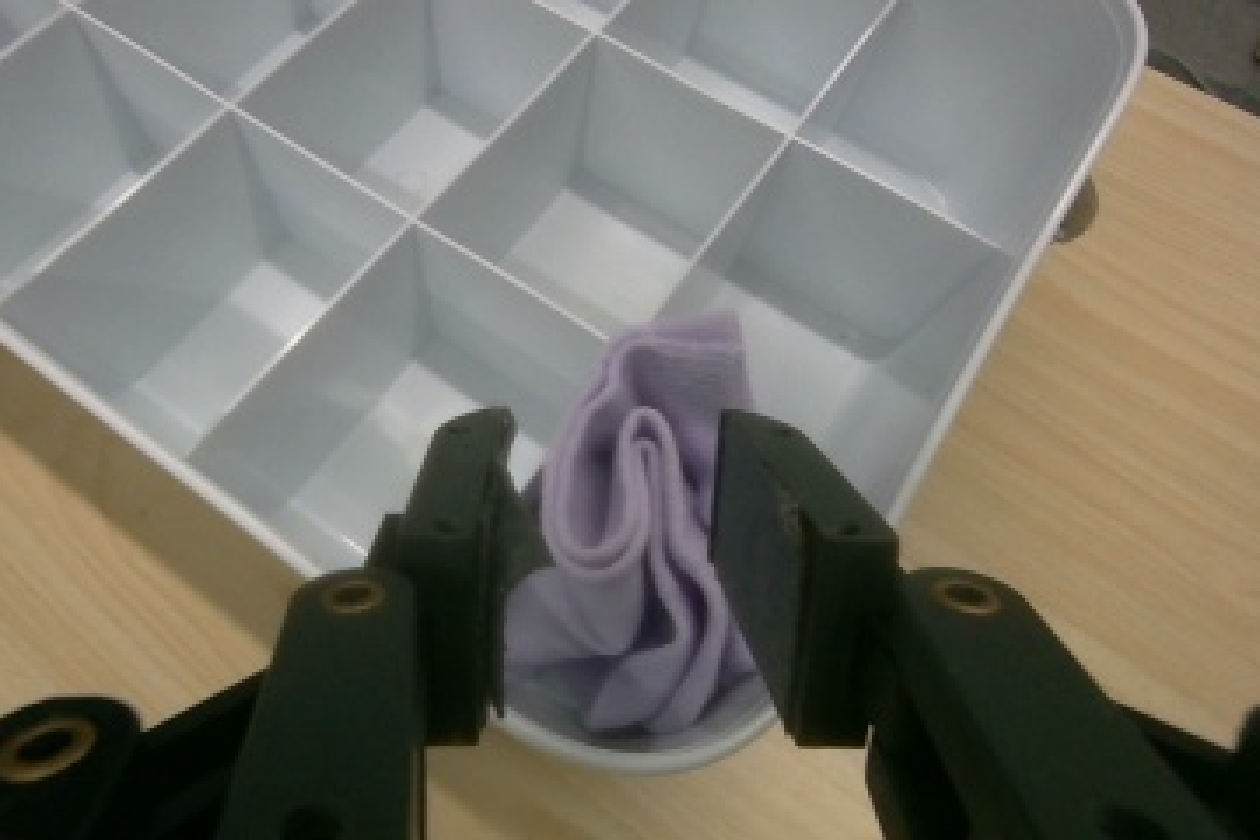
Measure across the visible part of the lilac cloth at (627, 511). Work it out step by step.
Physical size ≈ 7.3 cm
Opposite edges: (625, 338), (630, 727)
Apparent size = √((630 - 625)² + (727 - 338)²) = 389 px
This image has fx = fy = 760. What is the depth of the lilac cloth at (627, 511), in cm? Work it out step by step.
Depth = focal length · physical size / apparent size = 760 · 7.3 / 389 = 14.3 cm
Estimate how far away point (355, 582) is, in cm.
6.9
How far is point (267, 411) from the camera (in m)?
0.175
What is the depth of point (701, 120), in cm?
20.8
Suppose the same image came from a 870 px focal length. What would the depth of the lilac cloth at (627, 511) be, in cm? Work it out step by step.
Depth = focal length · physical size / apparent size = 870 · 7.3 / 389 = 16.3 cm
